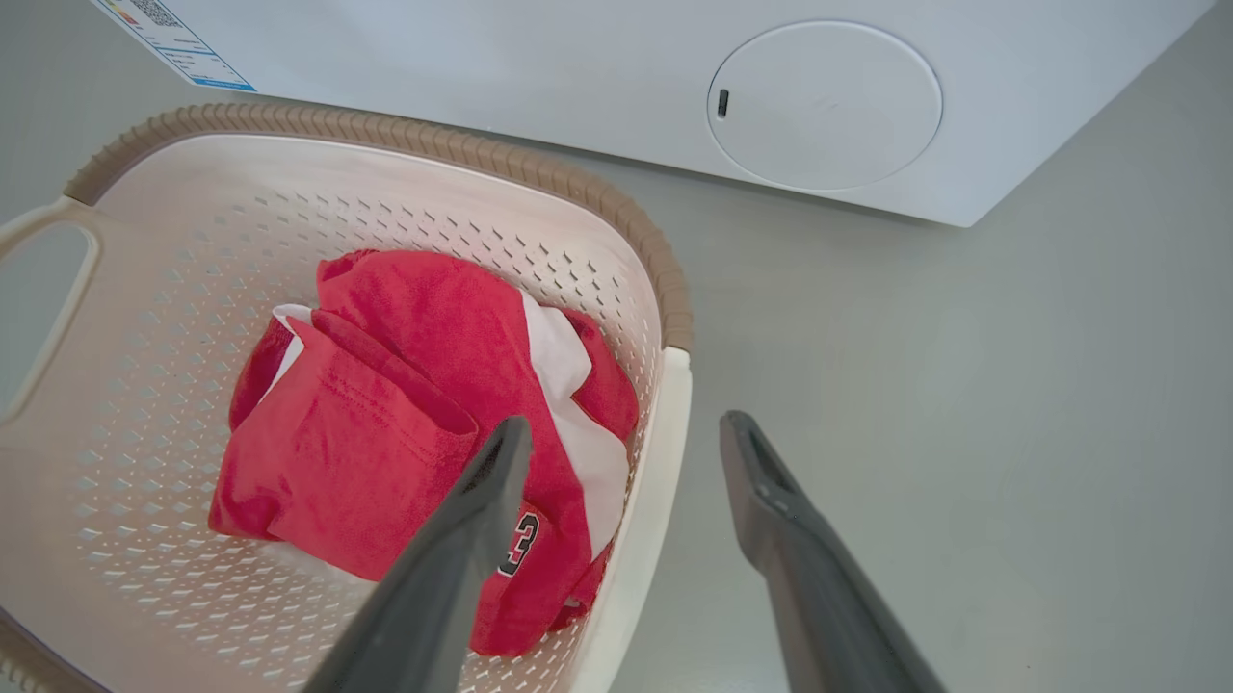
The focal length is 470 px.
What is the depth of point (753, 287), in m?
0.309
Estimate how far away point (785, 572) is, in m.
0.070
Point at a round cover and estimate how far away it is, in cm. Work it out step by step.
Location: (825, 106)
Edges: (707, 105), (941, 105)
Size in the image = 941 - 707 = 234 px
Real size: about 10.6 cm
Depth = focal length * real size / size in the image = 470 * 10.6 / 234 = 21.3 cm
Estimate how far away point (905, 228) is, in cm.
30.5
